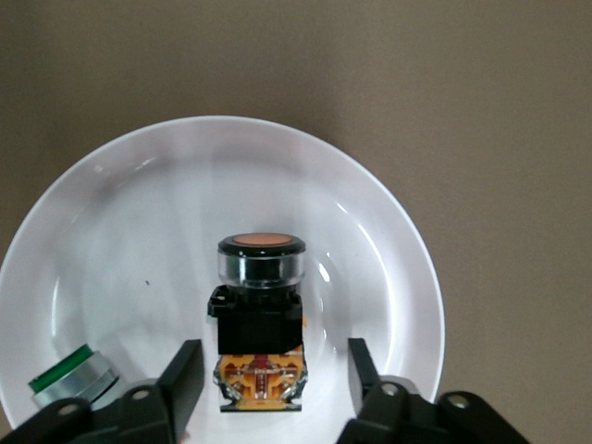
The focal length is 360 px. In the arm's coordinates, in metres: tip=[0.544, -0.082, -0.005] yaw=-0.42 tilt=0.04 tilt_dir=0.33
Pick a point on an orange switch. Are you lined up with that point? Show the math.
Orange switch: at (260, 315)
Spot straight below the gripper: (274, 353)
Gap right in the picture ≈ -0.003 m
Gap up in the picture ≈ 0.028 m
Picture right, in the arm's axes = (cos(yaw), sin(yaw)) = (cos(-0.42), sin(-0.42)) = (0.913, -0.408)
Picture up, in the arm's axes = (-sin(yaw), cos(yaw)) = (0.408, 0.913)
Move = gap right · picture right + gap up · picture up = -0.003 · (0.913, -0.408) + 0.028 · (0.408, 0.913) = (0.009, 0.027) m
Goal = tip + move = (0.544, -0.082) + (0.009, 0.027) = (0.553, -0.055) m
Distance to move = √(0.009² + 0.027²) = 0.028 m
Lined up (within 0.02 m)? 0.028 ≥ 0.02, so no
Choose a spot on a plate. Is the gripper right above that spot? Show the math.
Plate: at (140, 232)
Spot straight below the gripper: (274, 353)
Gap right in the picture ≈ -0.056 m
Gap up in the picture ≈ 0.057 m
Picture right, in the arm's axes = (cos(yaw), sin(yaw)) = (cos(-0.42), sin(-0.42)) = (0.913, -0.408)
Picture up, in the arm's axes = (-sin(yaw), cos(yaw)) = (0.408, 0.913)
Move = gap right · picture right + gap up · picture up = -0.056 · (0.913, -0.408) + 0.057 · (0.408, 0.913) = (-0.028, 0.075) m
Goal = tip + move = (0.544, -0.082) + (-0.028, 0.075) = (0.516, -0.007) m
Distance to move = √((-0.028)² + 0.075²) = 0.080 m
Lined up (within 0.02 m)? 0.080 ≥ 0.02, so no
